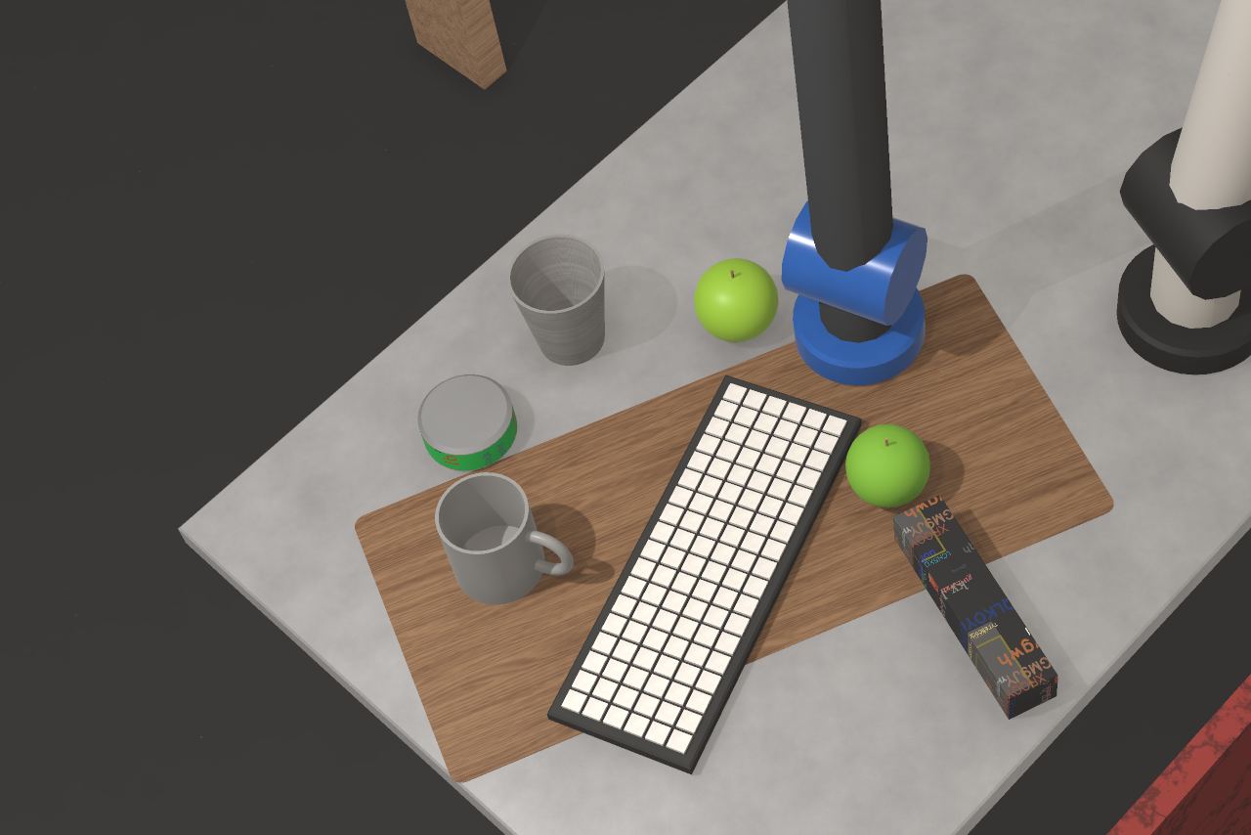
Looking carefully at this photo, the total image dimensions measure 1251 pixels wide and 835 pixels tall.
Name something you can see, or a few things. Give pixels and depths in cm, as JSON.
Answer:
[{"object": "cup", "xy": [560, 286], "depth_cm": 206.0}, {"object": "keyboard", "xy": [705, 574], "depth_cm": 190.1}]

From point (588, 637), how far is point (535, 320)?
0.955 ft

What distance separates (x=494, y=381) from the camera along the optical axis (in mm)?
2016

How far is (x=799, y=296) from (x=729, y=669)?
1.195 ft

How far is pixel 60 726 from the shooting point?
2799 millimetres

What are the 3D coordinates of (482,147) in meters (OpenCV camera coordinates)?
(-0.204, -0.385, 3.228)

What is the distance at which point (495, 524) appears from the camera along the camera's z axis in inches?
77.40

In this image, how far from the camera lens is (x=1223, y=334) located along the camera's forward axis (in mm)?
1945

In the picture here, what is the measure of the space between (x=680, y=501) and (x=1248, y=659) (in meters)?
1.002

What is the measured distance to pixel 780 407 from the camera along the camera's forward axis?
6.505ft

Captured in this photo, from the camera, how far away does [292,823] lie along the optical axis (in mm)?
2687

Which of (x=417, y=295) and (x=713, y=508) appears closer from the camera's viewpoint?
(x=713, y=508)

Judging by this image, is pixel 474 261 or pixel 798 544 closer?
pixel 798 544

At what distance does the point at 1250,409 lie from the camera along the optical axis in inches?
76.45

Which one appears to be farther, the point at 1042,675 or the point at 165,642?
the point at 165,642

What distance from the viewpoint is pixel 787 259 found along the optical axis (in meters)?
1.924

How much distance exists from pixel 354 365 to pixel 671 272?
3.384ft

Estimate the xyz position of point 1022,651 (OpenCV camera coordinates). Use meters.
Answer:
(0.316, 0.186, 1.801)
